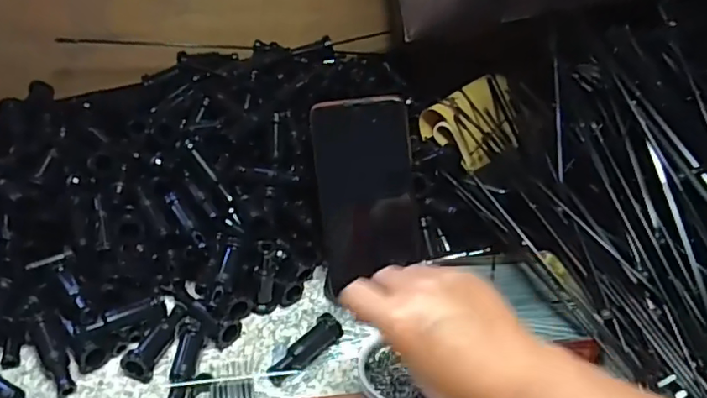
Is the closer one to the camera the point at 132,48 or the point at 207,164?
the point at 207,164

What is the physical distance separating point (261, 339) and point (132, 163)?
0.21 m

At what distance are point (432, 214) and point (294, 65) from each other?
0.23 m

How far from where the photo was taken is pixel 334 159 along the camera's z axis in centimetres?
47.1

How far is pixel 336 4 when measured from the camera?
2.169 feet

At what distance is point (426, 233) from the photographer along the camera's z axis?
0.54 meters

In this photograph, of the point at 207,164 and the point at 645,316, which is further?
the point at 207,164

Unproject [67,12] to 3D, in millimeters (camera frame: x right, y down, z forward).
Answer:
(-306, -200, 616)

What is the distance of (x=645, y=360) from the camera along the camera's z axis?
16.92 inches

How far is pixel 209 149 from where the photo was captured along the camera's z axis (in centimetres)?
54.6

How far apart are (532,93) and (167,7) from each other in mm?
401

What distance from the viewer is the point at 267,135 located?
56.0cm

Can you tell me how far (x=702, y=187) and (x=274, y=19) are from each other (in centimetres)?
46.0

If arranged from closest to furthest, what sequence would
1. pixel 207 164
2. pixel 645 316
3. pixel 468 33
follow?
pixel 645 316, pixel 207 164, pixel 468 33

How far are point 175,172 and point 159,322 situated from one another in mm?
134

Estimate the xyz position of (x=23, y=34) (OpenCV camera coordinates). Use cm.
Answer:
(-35.8, -17.9, 62.3)

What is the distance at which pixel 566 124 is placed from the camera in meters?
0.54

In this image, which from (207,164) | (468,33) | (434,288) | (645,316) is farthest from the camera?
(468,33)

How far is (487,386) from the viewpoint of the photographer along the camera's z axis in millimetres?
304

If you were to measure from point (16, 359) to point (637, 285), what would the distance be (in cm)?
48.2

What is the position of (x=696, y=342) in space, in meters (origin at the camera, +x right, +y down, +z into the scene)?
(0.249, 0.104, 0.417)

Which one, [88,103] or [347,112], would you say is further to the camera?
[88,103]

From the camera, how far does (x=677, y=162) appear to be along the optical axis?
1.486 feet
